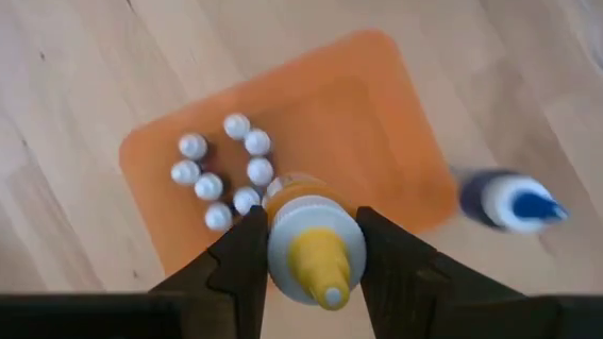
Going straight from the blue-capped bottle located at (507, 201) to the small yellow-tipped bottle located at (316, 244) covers 14.1 cm.
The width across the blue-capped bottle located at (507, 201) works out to 3.0 cm.
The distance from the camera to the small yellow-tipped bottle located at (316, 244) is 8.2 cm.
